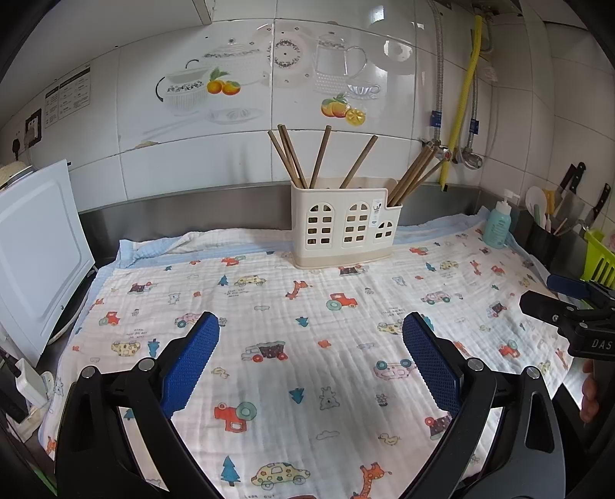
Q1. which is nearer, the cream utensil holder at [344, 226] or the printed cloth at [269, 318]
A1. the printed cloth

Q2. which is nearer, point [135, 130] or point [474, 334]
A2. point [474, 334]

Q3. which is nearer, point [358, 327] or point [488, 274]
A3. point [358, 327]

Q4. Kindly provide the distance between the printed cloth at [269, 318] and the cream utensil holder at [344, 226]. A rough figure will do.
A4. approximately 19cm

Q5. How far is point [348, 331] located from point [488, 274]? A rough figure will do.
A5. approximately 34cm

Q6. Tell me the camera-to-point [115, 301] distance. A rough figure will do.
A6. approximately 29cm

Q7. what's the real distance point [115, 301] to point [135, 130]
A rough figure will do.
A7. approximately 33cm

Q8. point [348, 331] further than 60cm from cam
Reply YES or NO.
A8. NO

